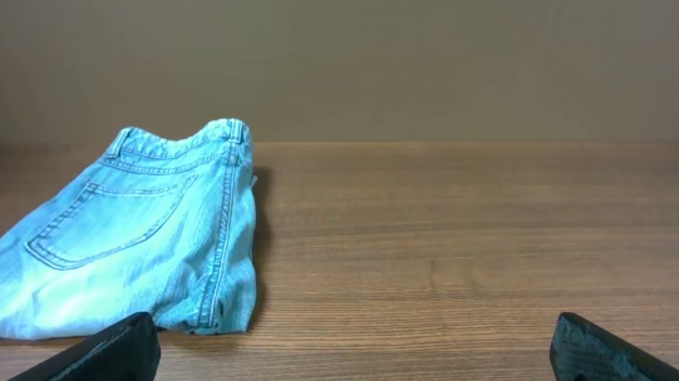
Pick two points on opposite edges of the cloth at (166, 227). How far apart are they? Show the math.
Actual size ≈ 21.9 cm
Edges: (7, 233), (254, 225)
Size in pixels = sqrt((254 - 7)^2 + (233 - 225)^2) = 247 px
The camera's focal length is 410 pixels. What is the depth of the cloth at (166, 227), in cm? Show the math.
Distance from the camera = focal length * actual size / size in pixels = 410 * 21.9 / 247 = 36.4 cm
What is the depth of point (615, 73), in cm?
58.0
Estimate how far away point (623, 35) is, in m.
0.55
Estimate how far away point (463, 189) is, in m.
0.50
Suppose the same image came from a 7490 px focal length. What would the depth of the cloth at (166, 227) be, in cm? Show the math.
Distance from the camera = focal length * actual size / size in pixels = 7490 * 21.9 / 247 = 664.1 cm
